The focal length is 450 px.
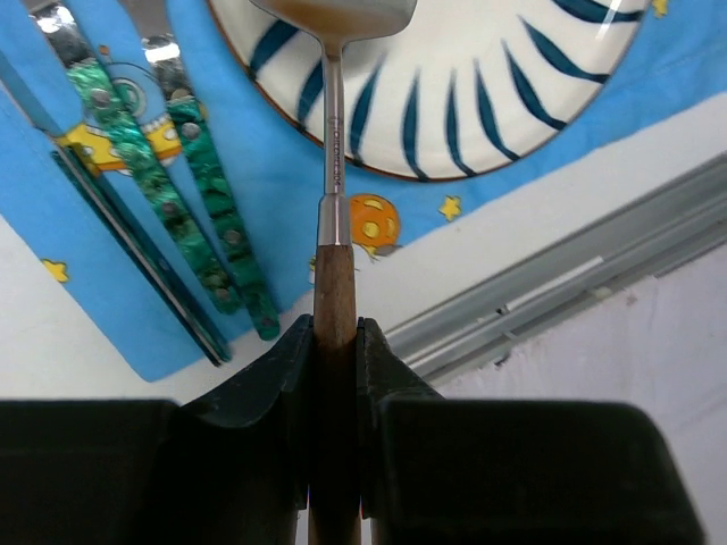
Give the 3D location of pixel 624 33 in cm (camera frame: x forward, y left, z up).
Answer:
(20.7, -12.6, 11.4)

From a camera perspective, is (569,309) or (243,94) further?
(569,309)

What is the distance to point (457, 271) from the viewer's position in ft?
0.816

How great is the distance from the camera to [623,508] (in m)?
0.030

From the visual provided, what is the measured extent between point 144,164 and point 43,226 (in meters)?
0.051

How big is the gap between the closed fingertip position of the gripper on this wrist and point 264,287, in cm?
7.3

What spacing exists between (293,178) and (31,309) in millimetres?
128

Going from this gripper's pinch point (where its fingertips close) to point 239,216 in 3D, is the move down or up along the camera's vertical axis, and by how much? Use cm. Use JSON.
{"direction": "up", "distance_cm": 4.3}

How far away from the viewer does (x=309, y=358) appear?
0.369 ft

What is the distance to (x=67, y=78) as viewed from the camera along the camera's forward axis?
0.162 m

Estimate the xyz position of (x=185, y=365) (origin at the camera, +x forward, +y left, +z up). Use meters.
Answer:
(0.221, 0.084, -0.044)

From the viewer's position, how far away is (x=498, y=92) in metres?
0.208

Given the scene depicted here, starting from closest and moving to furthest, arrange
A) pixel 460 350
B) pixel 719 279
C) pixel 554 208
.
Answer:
pixel 554 208, pixel 460 350, pixel 719 279

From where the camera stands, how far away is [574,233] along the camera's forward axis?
0.864ft

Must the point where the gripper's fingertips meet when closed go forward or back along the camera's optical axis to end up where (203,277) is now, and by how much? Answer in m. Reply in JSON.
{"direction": "forward", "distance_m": 0.052}

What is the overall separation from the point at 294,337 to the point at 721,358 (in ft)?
1.271

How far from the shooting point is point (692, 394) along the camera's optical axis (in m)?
0.358

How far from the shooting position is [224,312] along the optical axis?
8.31 inches

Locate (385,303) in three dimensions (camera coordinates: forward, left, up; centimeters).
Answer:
(24.2, -1.7, -1.5)

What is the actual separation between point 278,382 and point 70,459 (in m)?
0.059

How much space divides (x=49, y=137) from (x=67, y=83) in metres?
0.021

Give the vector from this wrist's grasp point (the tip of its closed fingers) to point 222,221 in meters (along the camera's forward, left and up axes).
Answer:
(0.043, 0.052, 0.040)

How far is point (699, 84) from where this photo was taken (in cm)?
24.6

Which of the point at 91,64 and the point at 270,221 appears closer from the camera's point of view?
the point at 91,64

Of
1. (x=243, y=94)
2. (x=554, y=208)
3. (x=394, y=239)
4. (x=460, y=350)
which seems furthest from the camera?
(x=460, y=350)

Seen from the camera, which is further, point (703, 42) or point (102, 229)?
point (703, 42)

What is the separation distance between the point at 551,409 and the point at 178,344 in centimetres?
20.9
